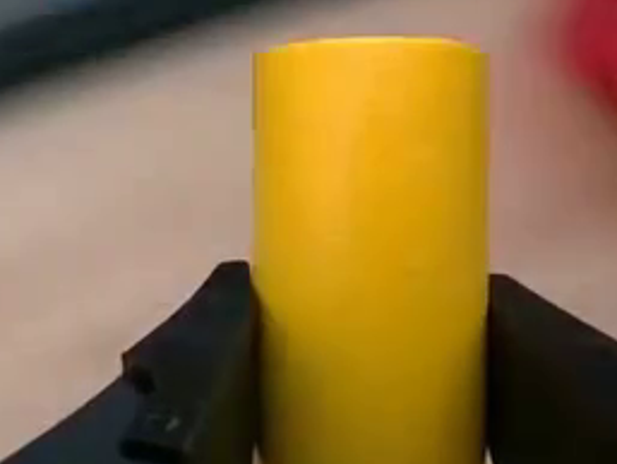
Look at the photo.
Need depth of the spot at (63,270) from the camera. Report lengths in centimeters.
Approximately 31.7 centimeters
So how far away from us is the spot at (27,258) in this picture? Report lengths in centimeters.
Approximately 31.8 centimeters
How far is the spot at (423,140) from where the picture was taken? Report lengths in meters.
Approximately 0.086 meters
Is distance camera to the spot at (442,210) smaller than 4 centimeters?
No
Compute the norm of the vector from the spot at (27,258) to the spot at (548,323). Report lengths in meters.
Approximately 0.269 meters
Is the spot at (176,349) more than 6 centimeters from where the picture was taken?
Yes
